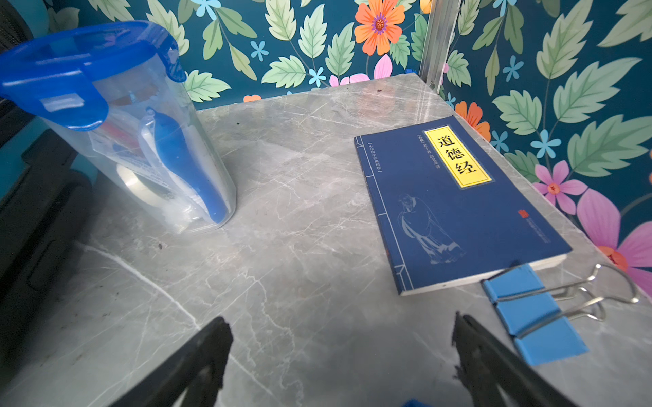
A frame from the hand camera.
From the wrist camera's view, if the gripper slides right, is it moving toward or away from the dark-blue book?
toward

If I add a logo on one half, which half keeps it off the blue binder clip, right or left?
left

